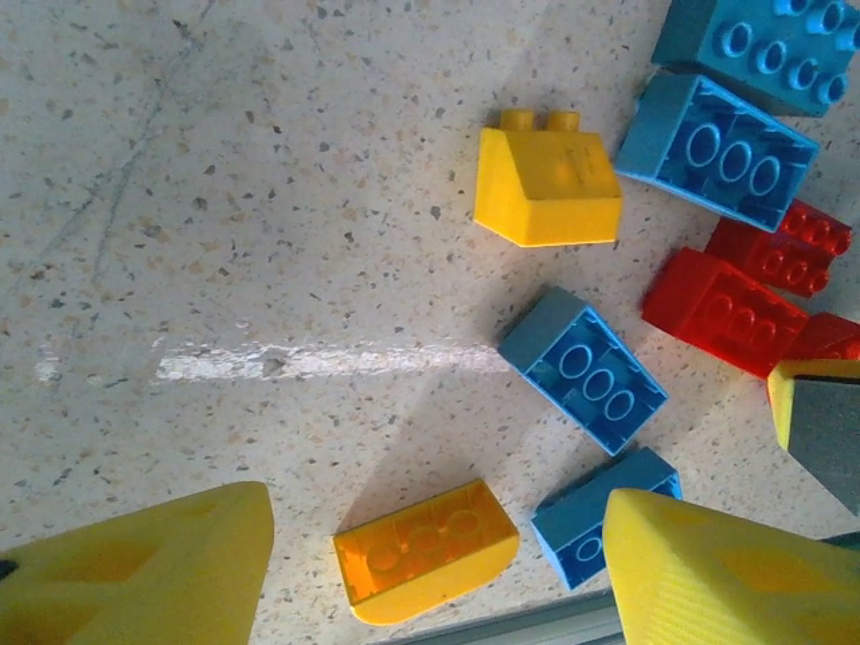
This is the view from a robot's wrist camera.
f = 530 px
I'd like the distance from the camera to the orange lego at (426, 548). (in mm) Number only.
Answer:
189
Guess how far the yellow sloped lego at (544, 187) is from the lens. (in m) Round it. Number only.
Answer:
0.14
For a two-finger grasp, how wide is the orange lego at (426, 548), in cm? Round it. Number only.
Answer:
4
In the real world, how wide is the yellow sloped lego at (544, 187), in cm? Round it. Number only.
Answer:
4
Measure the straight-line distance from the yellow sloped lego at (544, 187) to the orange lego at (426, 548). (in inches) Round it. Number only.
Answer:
5
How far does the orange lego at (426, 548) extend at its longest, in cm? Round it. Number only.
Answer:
6
